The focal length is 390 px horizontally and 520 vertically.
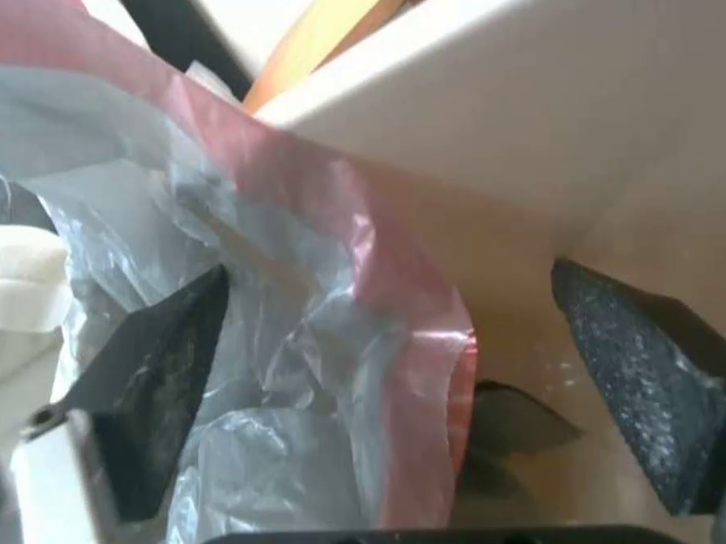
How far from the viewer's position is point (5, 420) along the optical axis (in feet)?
1.23

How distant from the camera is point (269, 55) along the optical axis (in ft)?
2.38

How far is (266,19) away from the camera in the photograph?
27.12 inches

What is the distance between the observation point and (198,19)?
2.335 feet

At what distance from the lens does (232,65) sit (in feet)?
2.47

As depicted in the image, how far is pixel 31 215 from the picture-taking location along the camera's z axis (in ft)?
1.77

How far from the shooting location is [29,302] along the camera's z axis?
0.38m

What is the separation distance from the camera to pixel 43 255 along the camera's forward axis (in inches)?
15.78

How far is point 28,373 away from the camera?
1.270 ft
